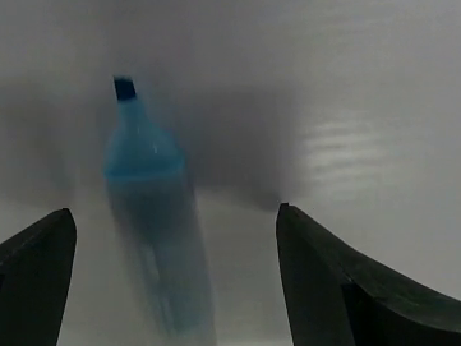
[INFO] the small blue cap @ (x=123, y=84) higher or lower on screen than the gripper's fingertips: higher
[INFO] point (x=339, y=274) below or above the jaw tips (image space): below
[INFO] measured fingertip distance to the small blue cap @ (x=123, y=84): 4.1 cm
